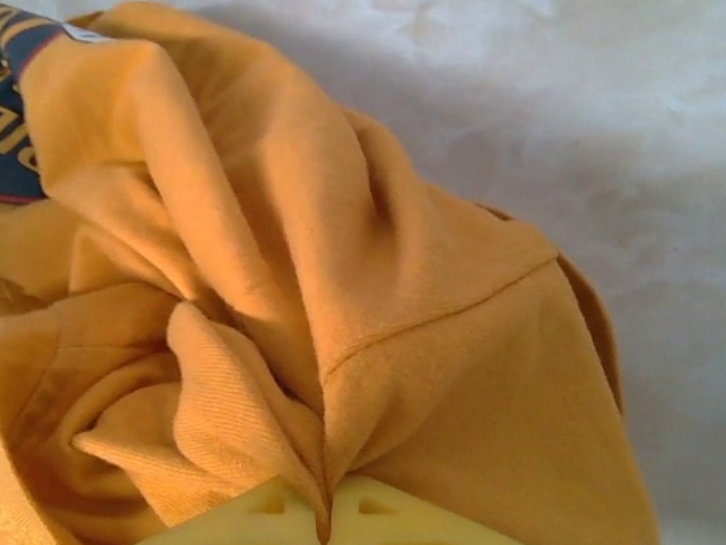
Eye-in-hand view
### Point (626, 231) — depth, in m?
0.199 metres from the camera.

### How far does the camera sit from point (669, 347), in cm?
The camera is 18.3 centimetres from point (669, 347).

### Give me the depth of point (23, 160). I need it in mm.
Roughly 247 millimetres from the viewpoint.

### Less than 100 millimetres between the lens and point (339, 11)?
No

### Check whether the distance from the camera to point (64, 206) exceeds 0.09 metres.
Yes

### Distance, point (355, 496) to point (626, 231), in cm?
About 15.0 centimetres apart.

